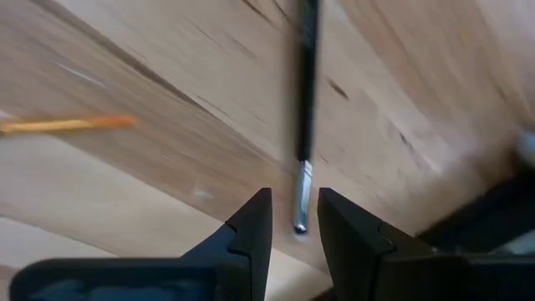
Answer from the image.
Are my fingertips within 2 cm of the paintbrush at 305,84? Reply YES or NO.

NO

